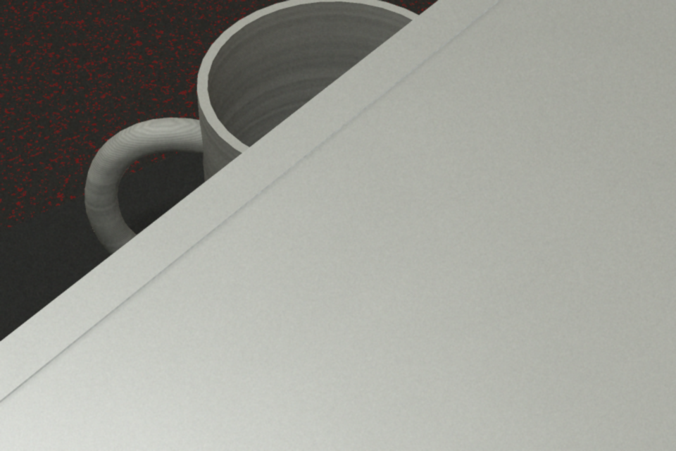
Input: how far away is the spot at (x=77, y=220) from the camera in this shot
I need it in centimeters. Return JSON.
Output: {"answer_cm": 57.6}
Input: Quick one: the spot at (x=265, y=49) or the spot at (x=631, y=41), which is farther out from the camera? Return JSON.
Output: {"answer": "spot at (x=265, y=49)"}
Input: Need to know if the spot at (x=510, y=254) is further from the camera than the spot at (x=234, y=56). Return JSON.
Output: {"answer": false}
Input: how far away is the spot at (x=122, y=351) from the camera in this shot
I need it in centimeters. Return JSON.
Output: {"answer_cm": 26.5}
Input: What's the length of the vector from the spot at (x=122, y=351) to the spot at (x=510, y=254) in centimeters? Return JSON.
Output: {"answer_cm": 6.7}
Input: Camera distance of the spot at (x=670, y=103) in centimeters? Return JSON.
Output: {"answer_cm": 30.6}
